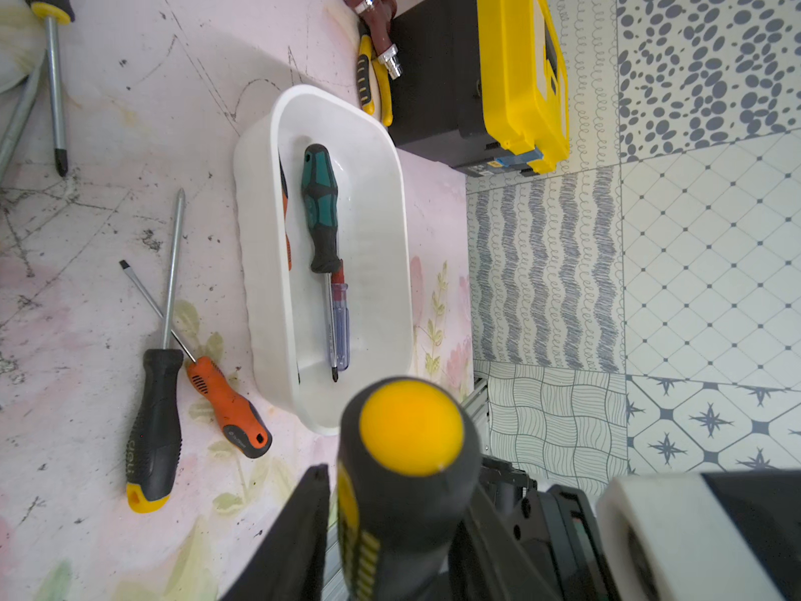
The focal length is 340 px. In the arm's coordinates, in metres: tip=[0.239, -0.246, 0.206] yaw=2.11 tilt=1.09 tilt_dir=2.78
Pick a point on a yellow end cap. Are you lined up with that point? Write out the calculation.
Yellow end cap: at (410, 426)
Going straight down, the gripper lands at: (120, 406)
Gap right in the picture ~ -0.030 m, ignoring height (the point only appears right of the landing spot because of the viewpoint)
Gap up in the picture ~ 0.025 m, ignoring height (the point only appears below the landing spot because of the viewpoint)
Picture right, in the arm's axes = (cos(yaw), sin(yaw)) = (cos(2.11), sin(2.11)) = (-0.513, 0.858)
Picture up, in the arm's axes = (-sin(yaw), cos(yaw)) = (-0.858, -0.513)
Move = gap right * picture right + gap up * picture up = -0.030 * (-0.513, 0.858) + 0.025 * (-0.858, -0.513) = (-0.006, -0.039) m
Target = tip + move = (0.239, -0.246) + (-0.006, -0.039) = (0.233, -0.285) m
Distance to move = sqrt((-0.006)**2 + (-0.039)**2) = 0.039 m
Lined up (within 0.02 m)? 0.039 >= 0.02, so no
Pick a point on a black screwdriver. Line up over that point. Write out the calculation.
Black screwdriver: at (154, 417)
Going straight down, the gripper lands at: (120, 406)
Gap right in the picture ~ 0.011 m
Gap up in the picture ~ -0.005 m
Picture right, in the arm's axes = (cos(yaw), sin(yaw)) = (cos(2.11), sin(2.11)) = (-0.513, 0.858)
Picture up, in the arm's axes = (-sin(yaw), cos(yaw)) = (-0.858, -0.513)
Move = gap right * picture right + gap up * picture up = 0.011 * (-0.513, 0.858) + (-0.005) * (-0.858, -0.513) = (-0.001, 0.012) m
Target = tip + move = (0.239, -0.246) + (-0.001, 0.012) = (0.238, -0.234) m
Distance to move = sqrt((-0.001)**2 + 0.012**2) = 0.012 m
Lined up already (within 0.02 m)? 0.012 < 0.02, so yes
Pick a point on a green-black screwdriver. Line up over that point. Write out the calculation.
Green-black screwdriver: at (320, 209)
Going straight down, the gripper lands at: (120, 406)
Gap right in the picture ~ 0.125 m
Gap up in the picture ~ 0.143 m
Picture right, in the arm's axes = (cos(yaw), sin(yaw)) = (cos(2.11), sin(2.11)) = (-0.513, 0.858)
Picture up, in the arm's axes = (-sin(yaw), cos(yaw)) = (-0.858, -0.513)
Move = gap right * picture right + gap up * picture up = 0.125 * (-0.513, 0.858) + 0.143 * (-0.858, -0.513) = (-0.187, 0.034) m
Target = tip + move = (0.239, -0.246) + (-0.187, 0.034) = (0.052, -0.212) m
Distance to move = sqrt((-0.187)**2 + 0.034**2) = 0.190 m
Lined up already (within 0.02 m)? 0.190 >= 0.02, so no
